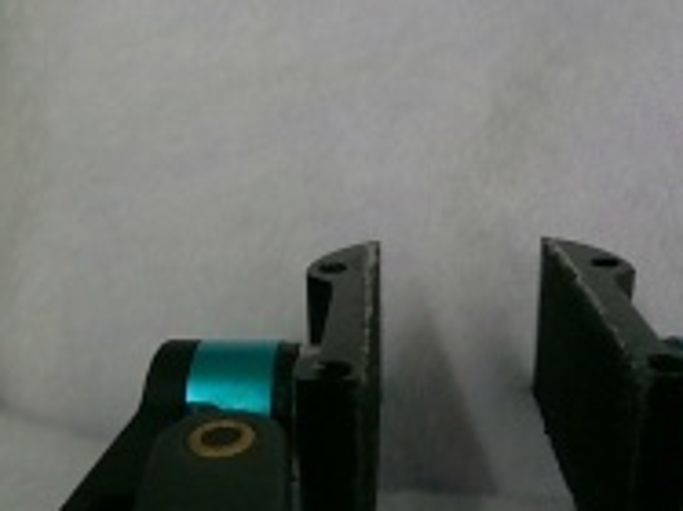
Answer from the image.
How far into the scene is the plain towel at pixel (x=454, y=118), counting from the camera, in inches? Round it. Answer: Around 6 inches.
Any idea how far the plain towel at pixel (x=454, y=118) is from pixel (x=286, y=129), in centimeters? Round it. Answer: Close to 3 centimeters.
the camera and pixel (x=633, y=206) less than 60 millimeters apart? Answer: no
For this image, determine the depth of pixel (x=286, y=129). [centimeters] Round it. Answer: 16 centimeters.
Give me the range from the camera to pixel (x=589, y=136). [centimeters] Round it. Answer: Its depth is about 15 centimeters.
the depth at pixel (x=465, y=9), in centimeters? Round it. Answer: 17 centimeters, roughly.
